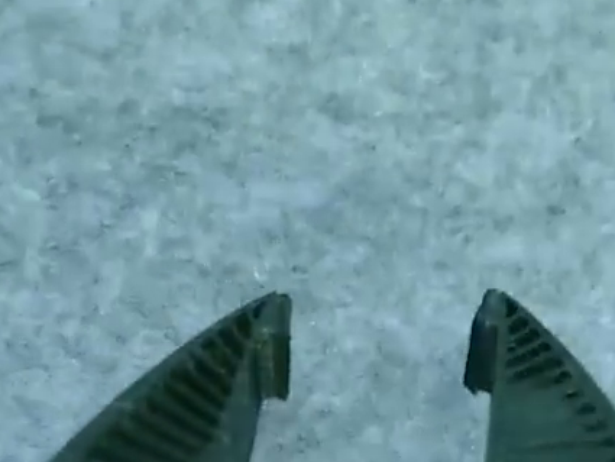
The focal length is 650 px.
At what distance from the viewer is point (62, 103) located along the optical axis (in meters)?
0.12

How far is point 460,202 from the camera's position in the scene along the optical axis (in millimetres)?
134

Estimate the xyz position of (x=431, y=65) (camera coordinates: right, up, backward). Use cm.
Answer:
(2.5, 3.4, -13.0)

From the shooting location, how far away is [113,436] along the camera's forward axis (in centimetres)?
9.0

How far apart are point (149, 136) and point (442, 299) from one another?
0.07m

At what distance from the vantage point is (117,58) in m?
0.12

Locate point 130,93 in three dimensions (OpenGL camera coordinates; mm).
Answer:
(-34, 26, -125)

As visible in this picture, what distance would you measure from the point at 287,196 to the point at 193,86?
2.8 cm

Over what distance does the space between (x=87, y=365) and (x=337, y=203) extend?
5.8 cm

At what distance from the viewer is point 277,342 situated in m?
0.11

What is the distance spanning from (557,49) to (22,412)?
128mm

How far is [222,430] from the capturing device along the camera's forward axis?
0.09m

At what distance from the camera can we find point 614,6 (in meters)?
0.13

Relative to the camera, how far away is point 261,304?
0.383ft

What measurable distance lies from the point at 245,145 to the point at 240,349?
0.136 ft

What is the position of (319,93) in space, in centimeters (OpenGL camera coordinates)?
(0.2, 2.7, -12.8)

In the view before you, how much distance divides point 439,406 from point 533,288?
3.2cm

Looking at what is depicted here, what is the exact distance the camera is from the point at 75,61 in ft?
0.41
